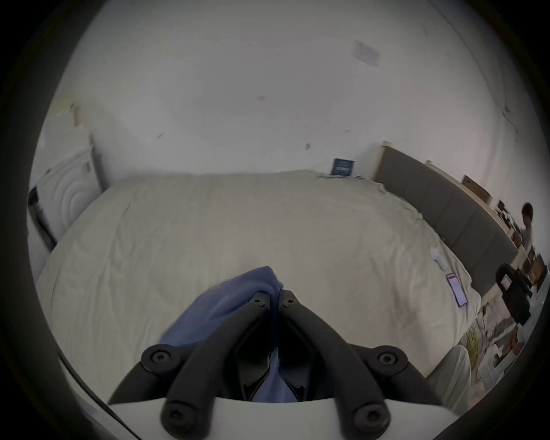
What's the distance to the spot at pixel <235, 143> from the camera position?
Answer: 91.8 cm
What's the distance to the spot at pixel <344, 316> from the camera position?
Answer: 33.2 cm
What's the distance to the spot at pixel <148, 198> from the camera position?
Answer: 64.8 cm
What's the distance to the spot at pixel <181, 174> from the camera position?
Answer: 91.9 cm
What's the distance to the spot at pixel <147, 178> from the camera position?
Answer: 82.8 cm
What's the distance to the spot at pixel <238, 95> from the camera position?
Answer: 74.1 cm
